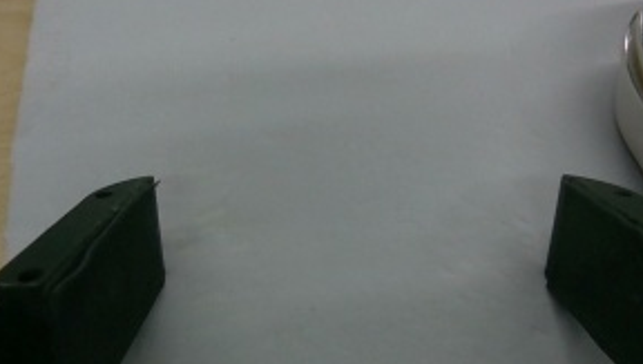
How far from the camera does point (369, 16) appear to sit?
0.448 ft

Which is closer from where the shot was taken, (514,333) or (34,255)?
(34,255)

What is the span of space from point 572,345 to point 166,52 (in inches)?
4.69

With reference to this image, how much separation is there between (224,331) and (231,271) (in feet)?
0.04

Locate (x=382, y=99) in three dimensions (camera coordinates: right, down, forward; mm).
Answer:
(16, -21, 124)

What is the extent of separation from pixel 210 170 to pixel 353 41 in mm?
58

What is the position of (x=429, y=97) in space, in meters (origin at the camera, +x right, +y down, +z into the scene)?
(0.028, -0.022, 0.124)

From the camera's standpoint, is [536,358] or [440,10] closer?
[536,358]

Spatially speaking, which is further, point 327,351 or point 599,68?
point 599,68

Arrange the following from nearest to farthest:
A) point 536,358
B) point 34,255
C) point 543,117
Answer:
point 34,255 → point 536,358 → point 543,117

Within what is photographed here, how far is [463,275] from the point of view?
4.06 inches

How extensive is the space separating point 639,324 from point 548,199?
0.04 meters

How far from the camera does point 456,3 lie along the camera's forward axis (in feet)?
0.46

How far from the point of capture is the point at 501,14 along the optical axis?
0.451 feet

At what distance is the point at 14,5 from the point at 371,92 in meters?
0.13

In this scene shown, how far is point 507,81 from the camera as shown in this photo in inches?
4.98

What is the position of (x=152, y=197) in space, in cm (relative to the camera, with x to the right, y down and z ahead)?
(-3.0, 0.3, 8.6)

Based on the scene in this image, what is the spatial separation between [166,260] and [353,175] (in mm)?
46

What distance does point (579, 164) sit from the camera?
115 mm

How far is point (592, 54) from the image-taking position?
0.13 m

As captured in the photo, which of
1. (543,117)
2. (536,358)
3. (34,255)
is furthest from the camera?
(543,117)

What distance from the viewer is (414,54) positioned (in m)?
0.13

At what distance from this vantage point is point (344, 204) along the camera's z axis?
11.0 cm
